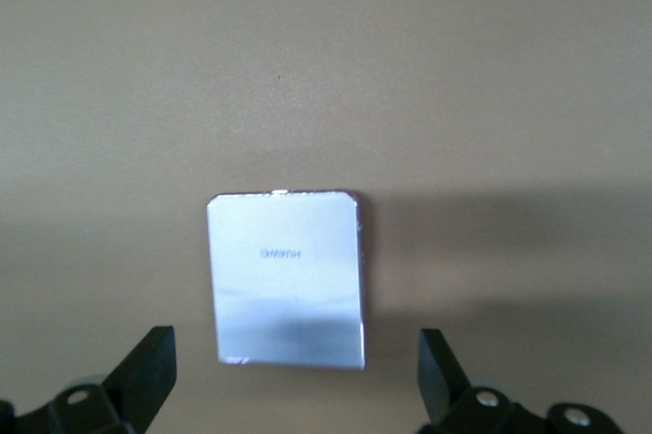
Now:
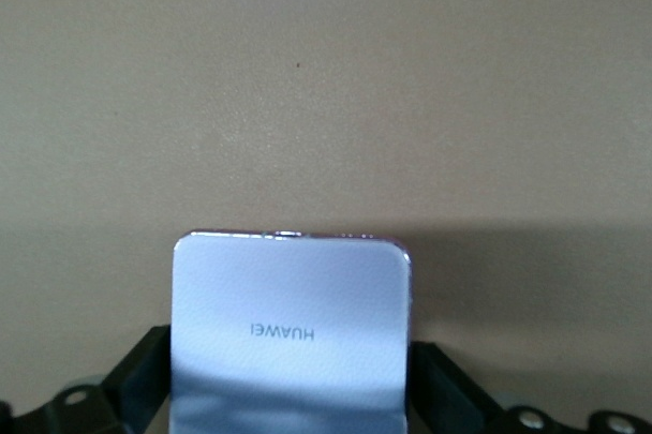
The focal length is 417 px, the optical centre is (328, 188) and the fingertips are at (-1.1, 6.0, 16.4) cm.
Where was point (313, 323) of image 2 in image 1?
[299, 247]
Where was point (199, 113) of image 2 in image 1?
[215, 115]
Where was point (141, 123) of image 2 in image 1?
[175, 124]
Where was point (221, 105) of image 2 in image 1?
[229, 108]
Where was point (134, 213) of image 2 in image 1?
[178, 186]
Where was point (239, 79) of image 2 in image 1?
[239, 89]
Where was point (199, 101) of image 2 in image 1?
[214, 106]
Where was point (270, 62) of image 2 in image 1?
[259, 76]
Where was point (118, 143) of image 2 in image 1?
[162, 139]
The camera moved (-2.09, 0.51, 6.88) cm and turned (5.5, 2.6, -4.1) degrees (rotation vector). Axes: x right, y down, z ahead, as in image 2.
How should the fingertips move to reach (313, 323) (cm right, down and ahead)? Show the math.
Match in image 1: (299, 247)
Lens distortion: small
Corrected for the turn = (299, 247) rotated by (-5.5, -2.6, 4.1) degrees = (274, 286)
Disparity in x = 274 - 313 = -39 px
Pixels from centre = 274 - 328 = -54 px
Depth = (focal length × move right - pixels from centre × move ahead) / disparity = (417 × (-2.09) - (-54) × 6.88) / (-39) = (-871.53 - (-371.52)) / (-39) = -500.01 / (-39) = 12.8 cm
Right of the camera = (x - centre x) × depth / focal length = (313 - 328) × 12.8 / 417 = -0.5 cm
Down from the camera = (y - centre y) × depth / focal length = (323 - 188) × 12.8 / 417 = 4.1 cm
Offset = (right, down, depth) - fingertips = (-0.5, 4.1, 12.8) - (-1.1, 6.0, 16.4) = (0.6, -1.9, -3.6) cm
Is that point where the fingertips would close? no
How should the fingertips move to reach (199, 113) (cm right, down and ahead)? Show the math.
Match in image 1: (215, 115)
Lens distortion: small
Corrected for the turn = (215, 115) rotated by (-5.5, -2.6, 4.1) degrees = (200, 146)
Disparity in y = 146 - 113 = 33 px
Pixels from centre = 146 - 188 = -42 px
Depth = (focal length × move down - pixels from centre × move ahead) / disparity = (417 × 0.51 - (-42) × 6.88) / 33 = (212.67 - (-288.96)) / 33 = 501.63 / 33 = 15.2 cm
Right of the camera = (x - centre x) × depth / focal length = (199 - 328) × 15.2 / 417 = -4.7 cm
Down from the camera = (y - centre y) × depth / focal length = (113 - 188) × 15.2 / 417 = -2.7 cm
Offset = (right, down, depth) - fingertips = (-4.7, -2.7, 15.2) - (-1.1, 6.0, 16.4) = (-3.6, -8.7, -1.2) cm
Is that point where the fingertips would close? no
